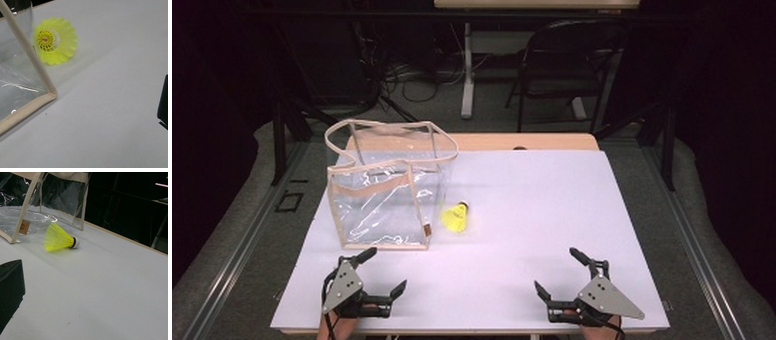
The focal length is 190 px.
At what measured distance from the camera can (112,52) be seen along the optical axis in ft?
0.967

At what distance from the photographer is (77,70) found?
257 mm

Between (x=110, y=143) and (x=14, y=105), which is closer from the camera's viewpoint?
(x=110, y=143)

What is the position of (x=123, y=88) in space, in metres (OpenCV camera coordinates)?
(0.044, 0.005, 0.225)

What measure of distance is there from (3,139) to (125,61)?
188mm

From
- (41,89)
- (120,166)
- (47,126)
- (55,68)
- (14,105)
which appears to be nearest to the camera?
(120,166)

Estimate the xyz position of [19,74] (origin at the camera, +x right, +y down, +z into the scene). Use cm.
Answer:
(-8.8, -1.3, 24.9)

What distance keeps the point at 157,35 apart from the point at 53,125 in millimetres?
255

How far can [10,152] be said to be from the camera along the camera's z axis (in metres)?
0.152

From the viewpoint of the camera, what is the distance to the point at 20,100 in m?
0.207

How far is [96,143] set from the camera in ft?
0.538

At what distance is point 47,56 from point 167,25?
0.240 m

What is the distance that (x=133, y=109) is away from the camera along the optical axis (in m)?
0.197

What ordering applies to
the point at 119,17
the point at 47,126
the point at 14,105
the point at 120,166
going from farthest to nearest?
the point at 119,17
the point at 14,105
the point at 47,126
the point at 120,166

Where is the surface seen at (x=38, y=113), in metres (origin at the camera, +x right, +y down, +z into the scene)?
(-0.047, 0.030, 0.191)

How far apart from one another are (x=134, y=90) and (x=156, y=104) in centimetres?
2.8

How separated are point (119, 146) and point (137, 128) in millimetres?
27

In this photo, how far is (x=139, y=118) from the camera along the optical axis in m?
0.188

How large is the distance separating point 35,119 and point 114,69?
12.5 cm

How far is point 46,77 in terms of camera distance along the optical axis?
201 millimetres

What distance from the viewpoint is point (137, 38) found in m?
0.335

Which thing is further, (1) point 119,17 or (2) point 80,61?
(1) point 119,17

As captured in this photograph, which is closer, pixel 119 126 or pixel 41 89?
pixel 119 126
